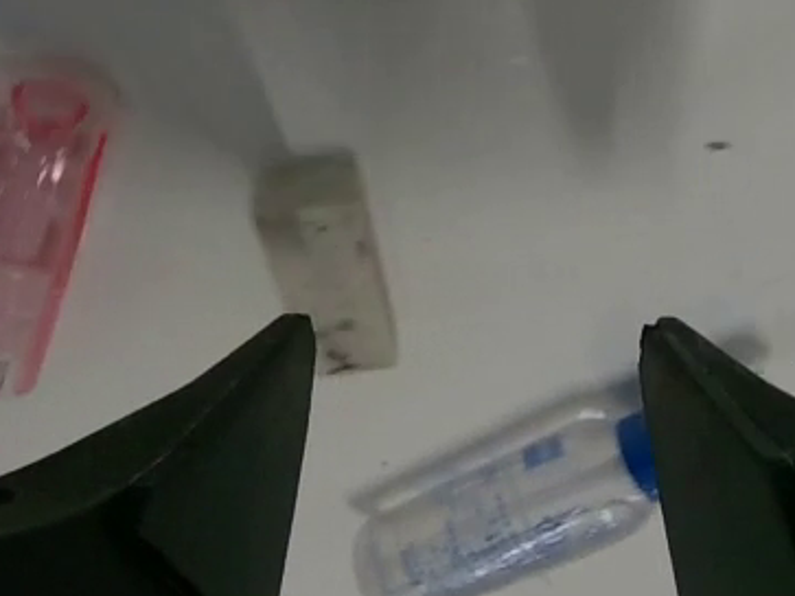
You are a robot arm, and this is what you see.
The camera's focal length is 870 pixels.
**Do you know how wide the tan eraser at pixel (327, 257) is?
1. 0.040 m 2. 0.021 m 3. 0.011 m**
2

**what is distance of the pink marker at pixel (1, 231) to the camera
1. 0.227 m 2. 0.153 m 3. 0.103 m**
2

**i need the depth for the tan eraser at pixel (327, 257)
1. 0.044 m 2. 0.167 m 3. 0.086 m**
2

